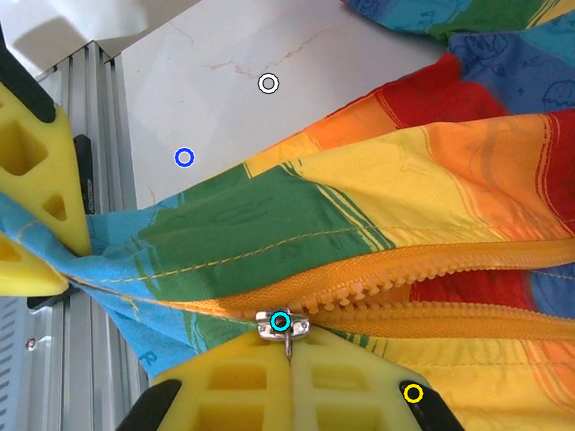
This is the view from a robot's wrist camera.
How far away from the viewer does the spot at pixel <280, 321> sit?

8.3 cm.

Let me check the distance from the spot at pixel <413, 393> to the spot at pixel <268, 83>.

32.6 cm.

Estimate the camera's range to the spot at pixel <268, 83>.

34.2 cm.

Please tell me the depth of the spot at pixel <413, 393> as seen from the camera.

6.0 cm.

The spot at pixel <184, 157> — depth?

33.9 cm.

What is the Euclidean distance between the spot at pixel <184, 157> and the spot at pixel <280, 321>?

28.5 cm.

